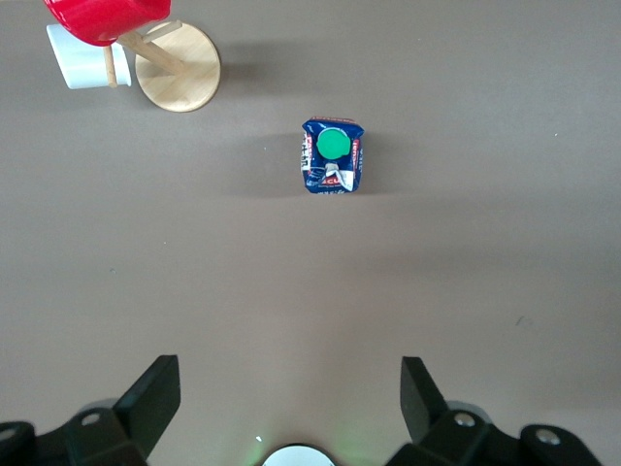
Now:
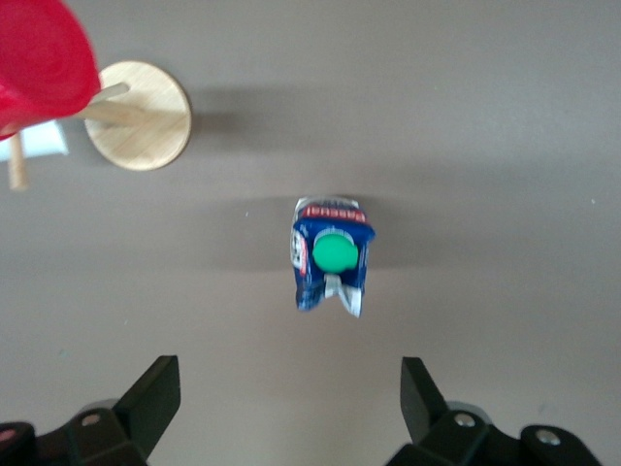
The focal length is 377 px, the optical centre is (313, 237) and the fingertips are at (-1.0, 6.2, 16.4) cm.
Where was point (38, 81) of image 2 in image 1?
out of view
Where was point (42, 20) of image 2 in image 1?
out of view
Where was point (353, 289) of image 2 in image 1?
[347, 171]
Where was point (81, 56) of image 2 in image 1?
out of view
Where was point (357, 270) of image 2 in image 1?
[350, 155]
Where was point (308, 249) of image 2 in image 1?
[313, 142]
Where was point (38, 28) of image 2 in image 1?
out of view
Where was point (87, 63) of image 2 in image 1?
out of view
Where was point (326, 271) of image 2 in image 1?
[327, 159]
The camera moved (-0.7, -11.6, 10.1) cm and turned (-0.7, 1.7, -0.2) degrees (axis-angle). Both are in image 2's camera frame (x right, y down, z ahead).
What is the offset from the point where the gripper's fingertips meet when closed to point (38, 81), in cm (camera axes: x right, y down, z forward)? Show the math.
In image 1: out of view, so can't triangulate
Depth ~ 17.8 cm
Right of the camera = (x - centre x) * depth / focal length = (38 - 313) * 17.8 / 377 = -13.0 cm
Down from the camera = (y - centre y) * depth / focal length = (81 - 237) * 17.8 / 377 = -7.4 cm
Offset = (right, down, depth) - fingertips = (-13.0, -7.4, 17.8) - (-1.0, 6.2, 16.4) = (-12.0, -13.6, 1.4) cm
Is that point where the fingertips would close? no
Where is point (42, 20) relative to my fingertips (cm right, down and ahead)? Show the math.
In image 1: out of view, so can't triangulate
Depth ~ 18.4 cm
Right of the camera = (x - centre x) * depth / focal length = (42 - 313) * 18.4 / 377 = -13.2 cm
Down from the camera = (y - centre y) * depth / focal length = (20 - 237) * 18.4 / 377 = -10.6 cm
Offset = (right, down, depth) - fingertips = (-13.2, -10.6, 18.4) - (-1.0, 6.2, 16.4) = (-12.2, -16.8, 2.0) cm
Is that point where the fingertips would close? no
